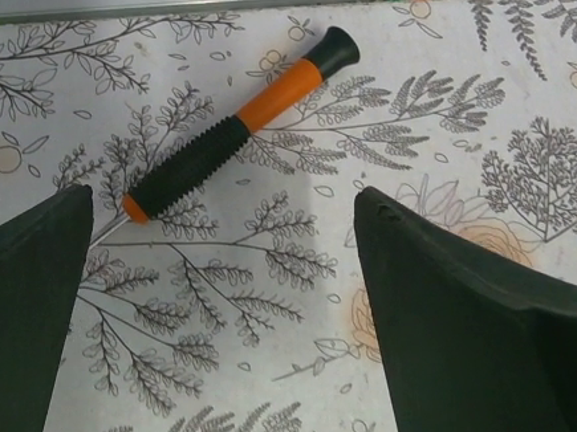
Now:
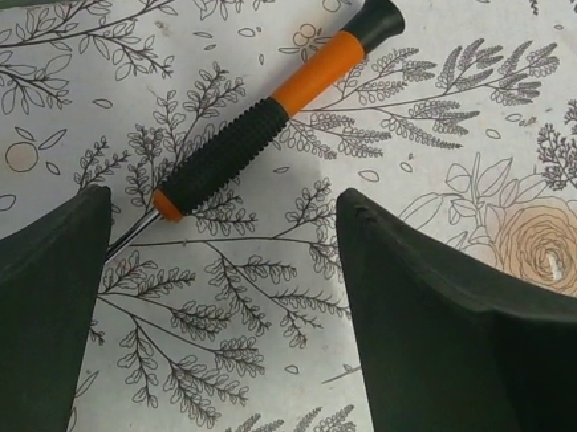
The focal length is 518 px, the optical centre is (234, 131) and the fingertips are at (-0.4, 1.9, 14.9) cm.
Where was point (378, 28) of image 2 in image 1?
[335, 57]
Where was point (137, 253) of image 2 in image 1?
[106, 252]
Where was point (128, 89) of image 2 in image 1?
[106, 102]
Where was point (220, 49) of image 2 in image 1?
[193, 70]
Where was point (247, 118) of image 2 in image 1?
[212, 133]
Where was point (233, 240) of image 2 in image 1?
[195, 244]
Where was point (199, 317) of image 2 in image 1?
[161, 313]
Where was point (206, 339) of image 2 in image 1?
[166, 334]
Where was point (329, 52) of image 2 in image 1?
[291, 77]
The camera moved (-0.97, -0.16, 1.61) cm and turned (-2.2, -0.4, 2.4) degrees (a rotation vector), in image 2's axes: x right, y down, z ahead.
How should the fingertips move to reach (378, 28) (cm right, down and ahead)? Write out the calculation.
Match in image 1: (335, 57)
Lens distortion: small
Corrected for the turn = (335, 57) rotated by (2.2, 0.4, -2.4) degrees = (336, 32)
Shift in x = 336 − 378 = -42 px
Pixels from centre = 336 − 234 = 102 px
Depth = (focal length × move right − pixels from centre × move ahead) ÷ shift = (518 × (-0.97) − 102 × 1.61) ÷ (-42) = (-502.46 − 164.22) ÷ (-42) = -666.68 ÷ (-42) = 15.9 cm
Right of the camera = (x − centre x) × depth ÷ focal length = (378 − 234) × 15.9 ÷ 518 = 4.4 cm
Down from the camera = (y − centre y) × depth ÷ focal length = (28 − 131) × 15.9 ÷ 518 = -3.2 cm
Offset = (right, down, depth) − fingertips = (4.4, -3.2, 15.9) − (-0.4, 1.9, 14.9) = (4.8, -5.1, 1.0) cm
Between the fingers? no
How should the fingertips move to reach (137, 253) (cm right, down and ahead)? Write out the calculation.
Match in image 1: (106, 252)
Lens distortion: small
Corrected for the turn = (106, 252) rotated by (2.2, 0.4, -2.4) degrees = (116, 236)
Shift in x = 116 − 137 = -21 px
Pixels from centre = 116 − 234 = -118 px
Depth = (focal length × move right − pixels from centre × move ahead) ÷ shift = (518 × (-0.97) − (-118) × 1.61) ÷ (-21) = (-502.46 − (-189.98)) ÷ (-21) = -312.48 ÷ (-21) = 14.9 cm
Right of the camera = (x − centre x) × depth ÷ focal length = (137 − 234) × 14.9 ÷ 518 = -2.8 cm
Down from the camera = (y − centre y) × depth ÷ focal length = (253 − 131) × 14.9 ÷ 518 = 3.5 cm
Offset = (right, down, depth) − fingertips = (-2.8, 3.5, 14.9) − (-0.4, 1.9, 14.9) = (-2.4, 1.6, 0.0) cm
Between the fingers? maybe
